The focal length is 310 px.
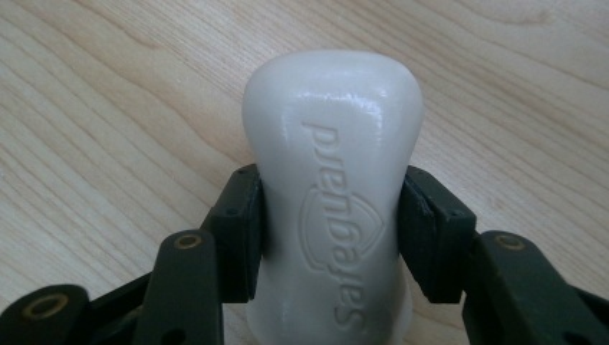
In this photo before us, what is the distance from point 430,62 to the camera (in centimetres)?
11.9

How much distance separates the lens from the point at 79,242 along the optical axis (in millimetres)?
120

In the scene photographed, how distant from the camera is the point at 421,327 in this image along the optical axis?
108 millimetres

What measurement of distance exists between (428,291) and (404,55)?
0.283ft

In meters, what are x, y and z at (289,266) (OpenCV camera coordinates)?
(-0.004, 0.025, 0.084)

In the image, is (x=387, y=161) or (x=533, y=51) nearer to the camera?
(x=387, y=161)

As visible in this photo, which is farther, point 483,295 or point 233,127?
point 233,127

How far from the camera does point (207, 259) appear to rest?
0.062 meters

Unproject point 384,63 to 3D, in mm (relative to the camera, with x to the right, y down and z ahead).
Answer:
(21, -28, 81)

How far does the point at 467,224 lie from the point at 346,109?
0.038m

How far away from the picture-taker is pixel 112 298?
61 millimetres

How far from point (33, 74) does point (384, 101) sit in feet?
0.458

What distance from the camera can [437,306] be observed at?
10.5 centimetres

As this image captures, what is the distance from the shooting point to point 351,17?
4.76 inches

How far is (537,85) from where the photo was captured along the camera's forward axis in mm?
116

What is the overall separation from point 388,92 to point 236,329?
0.086 meters

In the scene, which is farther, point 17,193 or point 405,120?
point 17,193

